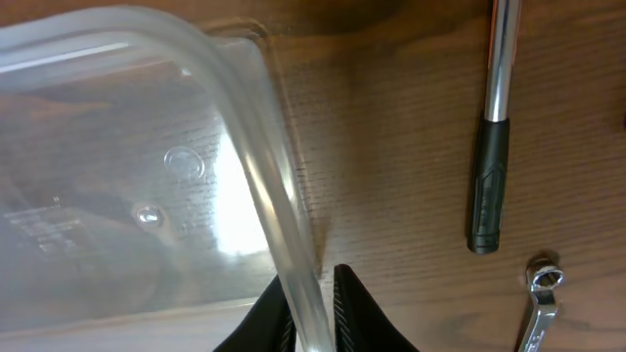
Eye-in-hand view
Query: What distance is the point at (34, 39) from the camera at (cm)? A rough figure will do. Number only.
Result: 14
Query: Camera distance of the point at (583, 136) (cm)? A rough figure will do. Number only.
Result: 16
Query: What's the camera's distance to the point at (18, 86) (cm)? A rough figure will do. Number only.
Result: 15
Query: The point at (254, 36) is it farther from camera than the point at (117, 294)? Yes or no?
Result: No
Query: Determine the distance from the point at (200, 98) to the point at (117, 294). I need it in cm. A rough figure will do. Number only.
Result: 15
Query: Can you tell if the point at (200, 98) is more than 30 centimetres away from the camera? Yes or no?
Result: No
